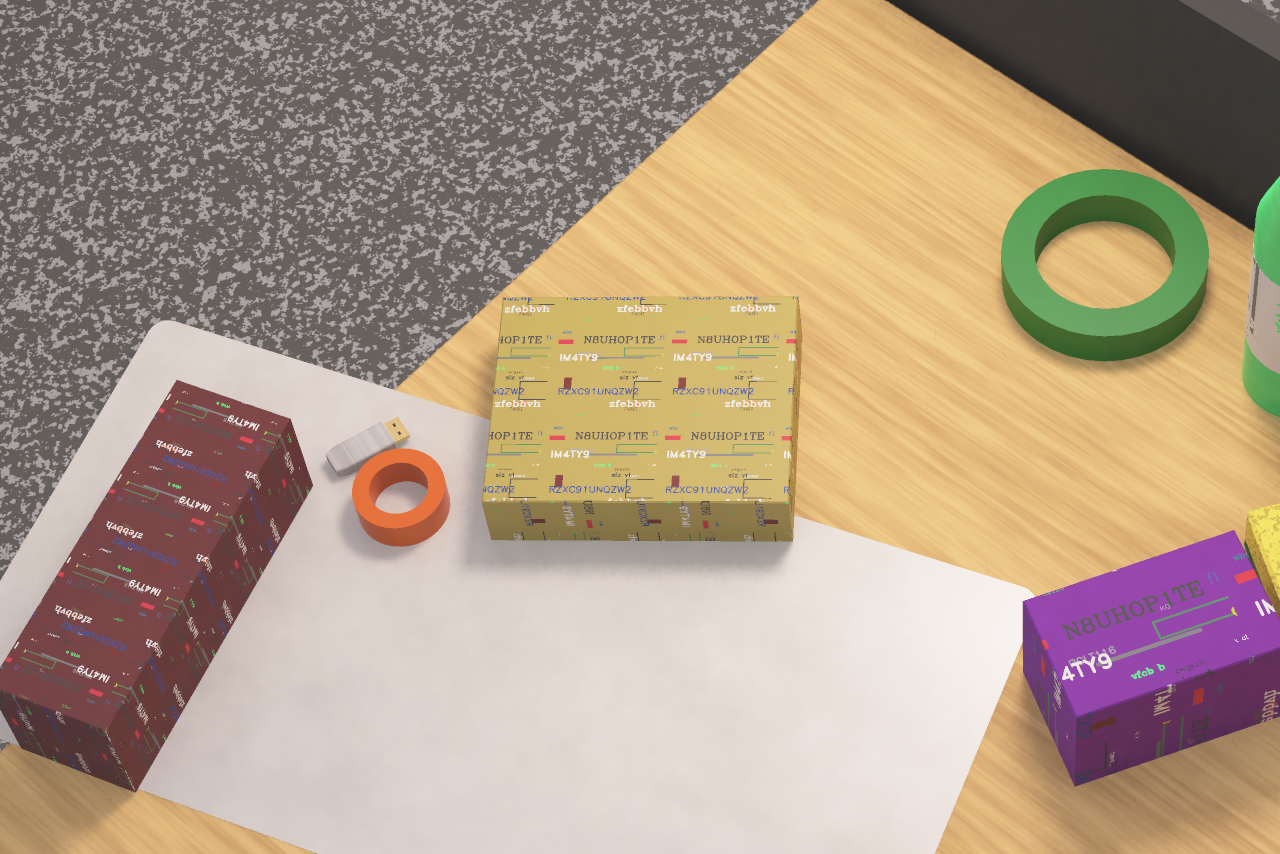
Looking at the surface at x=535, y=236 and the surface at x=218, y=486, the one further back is the surface at x=535, y=236.
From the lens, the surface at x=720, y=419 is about 1.8 metres away.
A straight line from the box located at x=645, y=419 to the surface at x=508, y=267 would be 1.0 metres long.
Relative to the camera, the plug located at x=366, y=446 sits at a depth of 1.8 metres.
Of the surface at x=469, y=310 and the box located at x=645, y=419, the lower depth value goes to the box located at x=645, y=419.
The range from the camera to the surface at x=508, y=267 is 2.7 metres.
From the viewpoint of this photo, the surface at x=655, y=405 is 1.8 metres away.
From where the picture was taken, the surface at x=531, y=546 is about 1.8 metres away.
